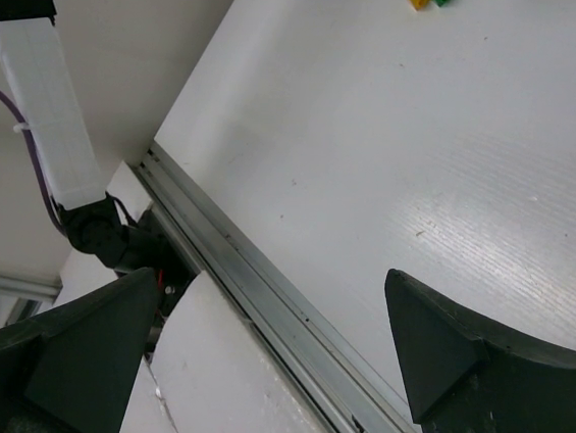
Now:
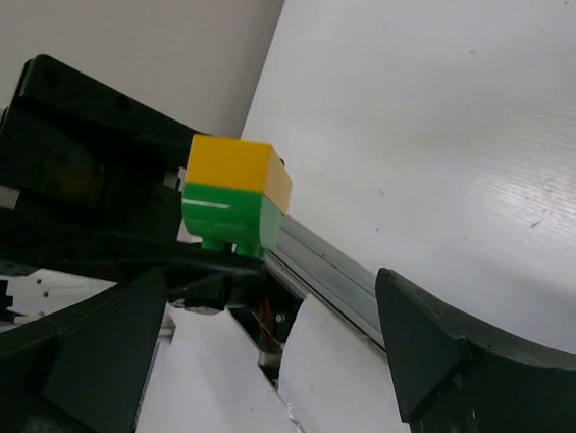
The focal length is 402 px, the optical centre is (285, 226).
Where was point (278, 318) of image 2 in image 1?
[168, 290]
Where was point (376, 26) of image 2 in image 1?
[324, 22]
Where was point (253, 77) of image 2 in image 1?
[199, 46]
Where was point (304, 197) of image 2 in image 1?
[220, 174]
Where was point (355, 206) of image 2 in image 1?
[266, 191]
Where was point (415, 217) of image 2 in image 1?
[318, 210]
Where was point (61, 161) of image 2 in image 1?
moved
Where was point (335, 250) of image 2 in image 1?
[238, 231]
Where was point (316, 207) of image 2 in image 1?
[229, 186]
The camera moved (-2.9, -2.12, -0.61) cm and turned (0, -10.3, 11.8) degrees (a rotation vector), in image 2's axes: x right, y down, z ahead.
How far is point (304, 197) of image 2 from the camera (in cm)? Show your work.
In image 1: (220, 174)
Lens distortion: small
Without the rotation = (220, 174) rotated by (0, 10.3, -11.8) degrees = (283, 182)
Shift in x = 283 - 304 = -21 px
Pixels from centre = 283 - 285 = -2 px
Depth = (focal length * move right - pixels from centre * move ahead) / shift = (402 * (-2.9) - (-2) * (-0.61)) / (-21) = (-1165.8 - 1.22) / (-21) = -1167.02 / (-21) = 55.6 cm
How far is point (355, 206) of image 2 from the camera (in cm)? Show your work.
In image 1: (266, 191)
Lens distortion: small
Without the rotation = (266, 191) rotated by (0, 10.3, -11.8) degrees = (331, 188)
Shift in x = 331 - 355 = -24 px
Pixels from centre = 331 - 285 = 46 px
Depth = (focal length * move right - pixels from centre * move ahead) / shift = (402 * (-2.9) - 46 * (-0.61)) / (-24) = (-1165.8 - (-28.06)) / (-24) = -1137.74 / (-24) = 47.4 cm
